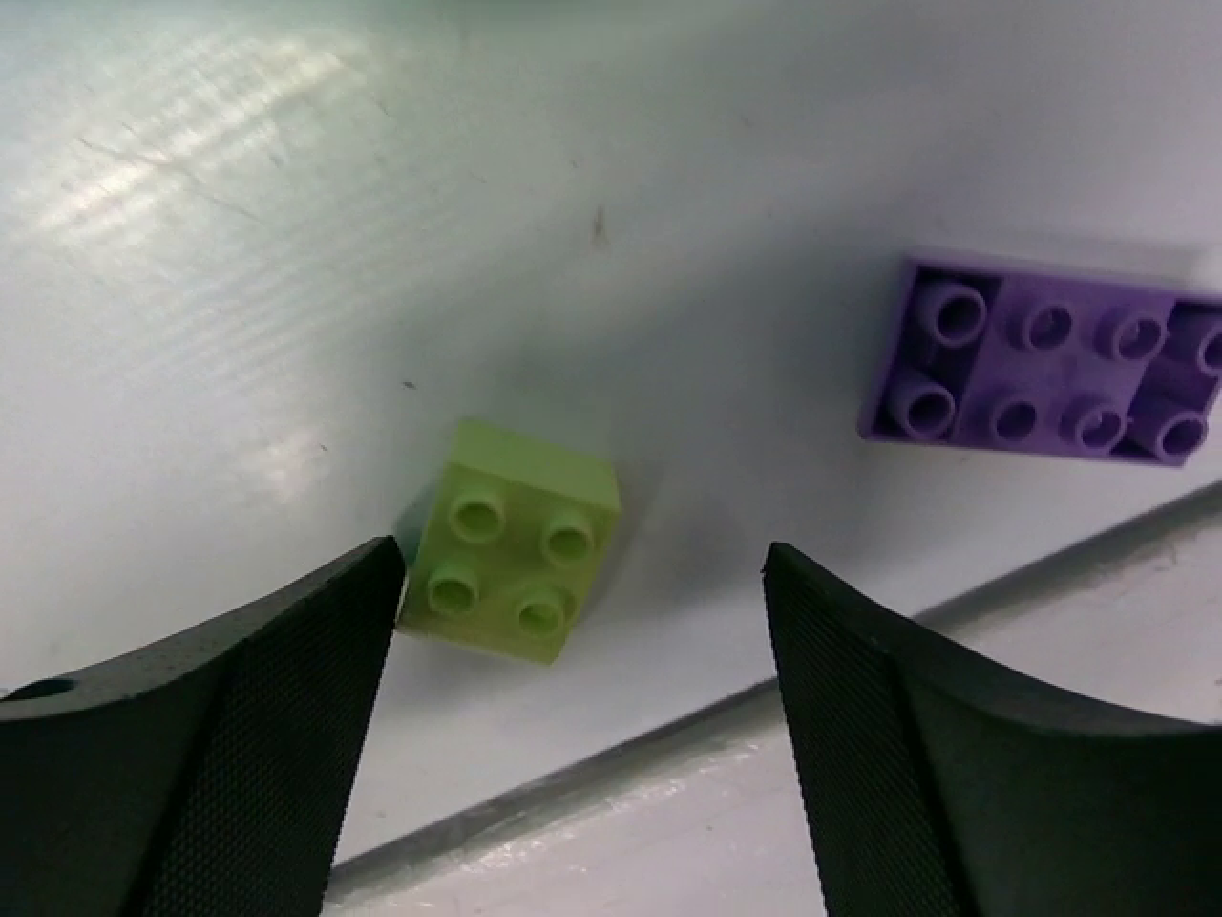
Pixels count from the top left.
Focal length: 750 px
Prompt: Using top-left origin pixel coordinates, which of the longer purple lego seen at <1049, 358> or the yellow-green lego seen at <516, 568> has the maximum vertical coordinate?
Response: the yellow-green lego

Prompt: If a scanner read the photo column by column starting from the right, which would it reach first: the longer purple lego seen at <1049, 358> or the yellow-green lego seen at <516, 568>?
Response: the longer purple lego

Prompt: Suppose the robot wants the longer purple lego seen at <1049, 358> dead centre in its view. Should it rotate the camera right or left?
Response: right

